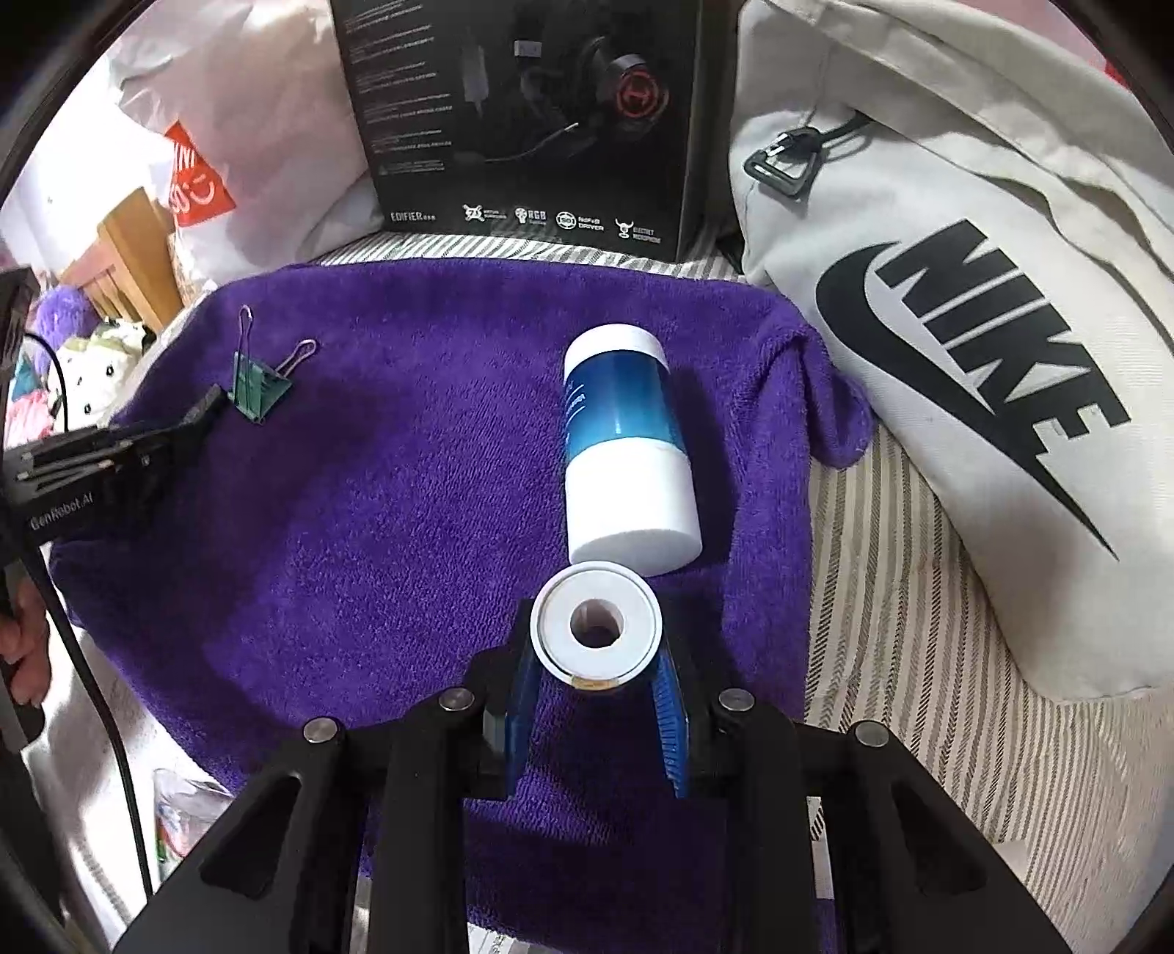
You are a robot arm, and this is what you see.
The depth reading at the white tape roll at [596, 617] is 0.104 m.
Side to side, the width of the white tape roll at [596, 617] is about 0.029 m.
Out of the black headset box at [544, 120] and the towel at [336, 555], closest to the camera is the towel.
